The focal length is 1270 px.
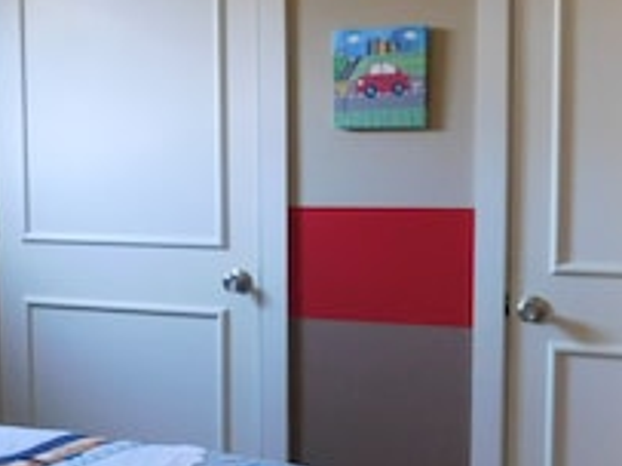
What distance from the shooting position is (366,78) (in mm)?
3417

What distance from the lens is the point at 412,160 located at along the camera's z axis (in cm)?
342

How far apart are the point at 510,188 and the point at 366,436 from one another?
2.57 ft

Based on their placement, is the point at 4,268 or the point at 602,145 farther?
the point at 4,268

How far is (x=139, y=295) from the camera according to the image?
3.72 meters

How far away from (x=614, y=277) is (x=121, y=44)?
4.98 feet

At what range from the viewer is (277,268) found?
140 inches

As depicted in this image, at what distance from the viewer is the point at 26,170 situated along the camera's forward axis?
12.5 ft

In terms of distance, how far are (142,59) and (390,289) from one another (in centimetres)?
98

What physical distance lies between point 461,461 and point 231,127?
1.11 meters

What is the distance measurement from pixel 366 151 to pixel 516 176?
0.40 m

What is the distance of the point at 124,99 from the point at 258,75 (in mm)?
433

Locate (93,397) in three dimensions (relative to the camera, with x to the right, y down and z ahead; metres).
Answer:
(-0.66, 0.50, 3.79)

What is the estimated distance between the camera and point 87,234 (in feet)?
12.3

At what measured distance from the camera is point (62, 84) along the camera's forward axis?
3.75m

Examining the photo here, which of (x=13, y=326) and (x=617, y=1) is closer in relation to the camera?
(x=617, y=1)

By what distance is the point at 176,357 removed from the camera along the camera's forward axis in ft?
12.1

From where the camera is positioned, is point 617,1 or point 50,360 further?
point 50,360

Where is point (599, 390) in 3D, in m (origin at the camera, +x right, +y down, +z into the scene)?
(0.72, 0.40, 3.32)

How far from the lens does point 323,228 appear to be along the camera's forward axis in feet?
11.6

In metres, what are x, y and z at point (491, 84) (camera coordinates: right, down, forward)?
(0.45, -0.38, 3.32)
